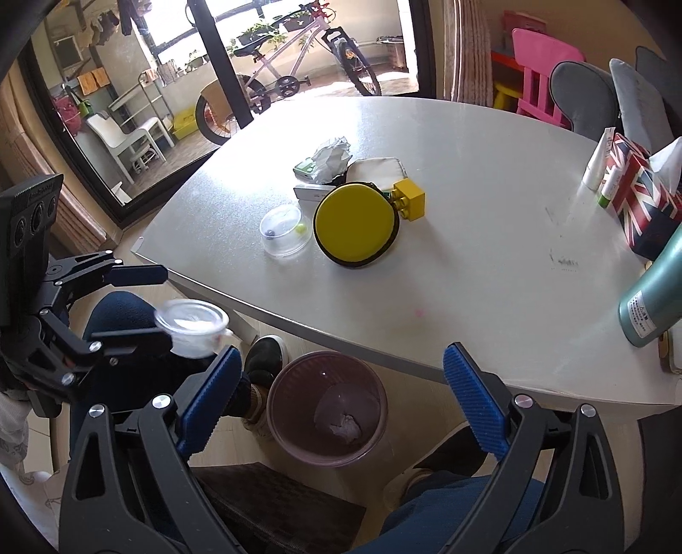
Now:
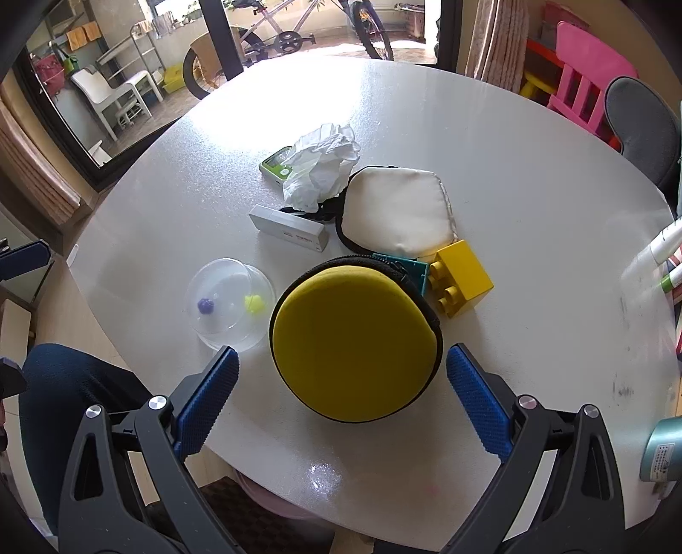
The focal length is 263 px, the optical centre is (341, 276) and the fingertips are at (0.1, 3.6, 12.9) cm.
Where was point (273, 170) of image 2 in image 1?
[302, 169]
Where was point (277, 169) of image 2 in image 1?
[304, 169]
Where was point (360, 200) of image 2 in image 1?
[354, 175]
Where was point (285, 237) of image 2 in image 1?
[315, 198]
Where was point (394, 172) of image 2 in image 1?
[373, 160]
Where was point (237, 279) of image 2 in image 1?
[290, 219]
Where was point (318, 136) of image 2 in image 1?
[328, 143]
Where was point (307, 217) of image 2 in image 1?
[326, 184]
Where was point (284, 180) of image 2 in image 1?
[310, 172]
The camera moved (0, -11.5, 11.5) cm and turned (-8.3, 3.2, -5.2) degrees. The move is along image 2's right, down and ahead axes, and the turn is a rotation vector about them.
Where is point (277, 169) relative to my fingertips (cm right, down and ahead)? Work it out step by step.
Same point in image 1: (304, 169)
Lens distortion: too large to triangulate
Estimated depth ≈ 20.6 cm
Right of the camera ≈ -5.4 cm
Down from the camera ≈ -9.1 cm
From the fingertips = (right, down, depth) − fingertips = (-5.4, -9.1, 20.6) − (0.1, 3.6, 12.9) = (-5.5, -12.7, 7.7) cm
Between the fingers? no
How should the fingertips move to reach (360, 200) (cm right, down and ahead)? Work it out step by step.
Same point in image 1: (354, 175)
Lens distortion: too large to triangulate
Estimated depth ≈ 17.1 cm
Right of the camera ≈ 1.3 cm
Down from the camera ≈ -5.1 cm
From the fingertips = (right, down, depth) − fingertips = (1.3, -5.1, 17.1) − (0.1, 3.6, 12.9) = (1.2, -8.7, 4.2) cm
Between the fingers? no
